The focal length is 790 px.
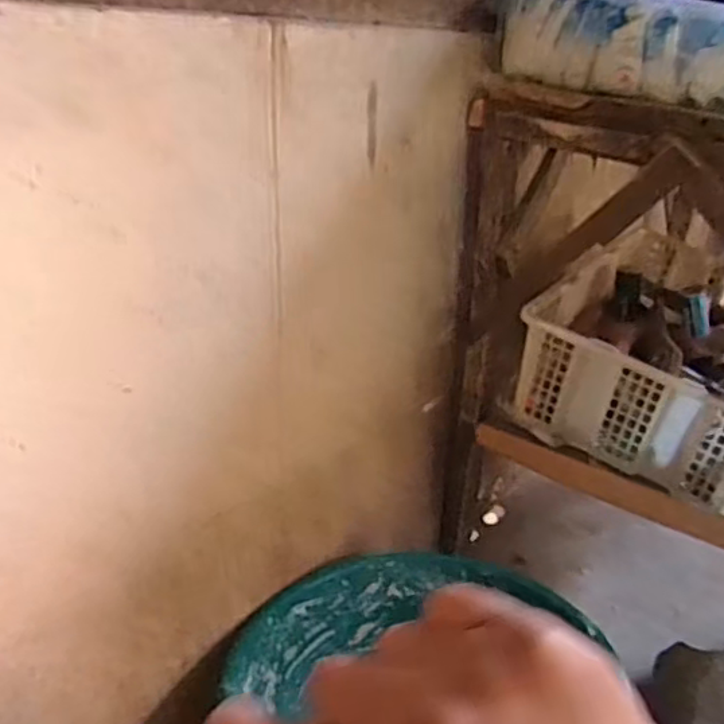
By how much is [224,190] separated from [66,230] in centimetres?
16.2

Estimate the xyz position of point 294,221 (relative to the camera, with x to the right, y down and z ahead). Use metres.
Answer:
(-0.067, -0.141, 0.841)

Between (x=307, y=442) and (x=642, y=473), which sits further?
(x=642, y=473)

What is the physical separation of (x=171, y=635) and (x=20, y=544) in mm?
226

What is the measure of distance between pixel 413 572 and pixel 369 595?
6.7 cm

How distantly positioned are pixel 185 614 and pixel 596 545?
776mm

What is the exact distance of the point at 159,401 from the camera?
0.755 meters

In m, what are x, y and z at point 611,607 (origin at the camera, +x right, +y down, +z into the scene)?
(0.417, 0.411, 1.263)

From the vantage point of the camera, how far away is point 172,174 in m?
0.710

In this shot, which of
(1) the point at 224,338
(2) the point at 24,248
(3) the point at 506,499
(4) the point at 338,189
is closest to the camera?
(2) the point at 24,248

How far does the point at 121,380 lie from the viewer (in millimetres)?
721

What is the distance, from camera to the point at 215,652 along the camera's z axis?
87.8cm

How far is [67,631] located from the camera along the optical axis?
723 millimetres

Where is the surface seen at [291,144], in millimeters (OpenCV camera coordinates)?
(-66, -210, 814)

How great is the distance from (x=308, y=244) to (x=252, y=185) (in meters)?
0.102

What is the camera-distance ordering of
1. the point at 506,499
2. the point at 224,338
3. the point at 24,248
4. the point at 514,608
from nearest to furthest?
1. the point at 514,608
2. the point at 24,248
3. the point at 224,338
4. the point at 506,499

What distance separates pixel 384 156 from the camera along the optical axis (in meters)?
0.937

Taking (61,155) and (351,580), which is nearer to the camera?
(61,155)

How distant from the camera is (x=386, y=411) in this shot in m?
1.067

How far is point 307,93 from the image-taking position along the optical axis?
0.819 meters

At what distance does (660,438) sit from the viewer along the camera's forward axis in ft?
3.304

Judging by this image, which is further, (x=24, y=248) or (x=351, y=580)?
(x=351, y=580)

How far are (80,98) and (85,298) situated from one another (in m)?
0.149
